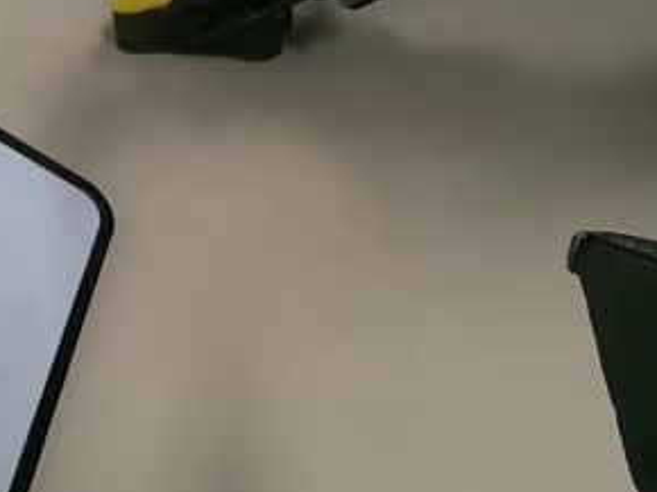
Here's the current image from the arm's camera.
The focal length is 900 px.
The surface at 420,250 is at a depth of 289 millimetres.
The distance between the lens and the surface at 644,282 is 94 millimetres.
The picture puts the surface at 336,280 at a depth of 279 millimetres.
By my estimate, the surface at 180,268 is 278 millimetres from the camera.
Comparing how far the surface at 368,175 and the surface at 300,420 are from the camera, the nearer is the surface at 300,420.
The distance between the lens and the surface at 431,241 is 292 millimetres.
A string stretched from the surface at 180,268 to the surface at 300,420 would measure 64 millimetres.
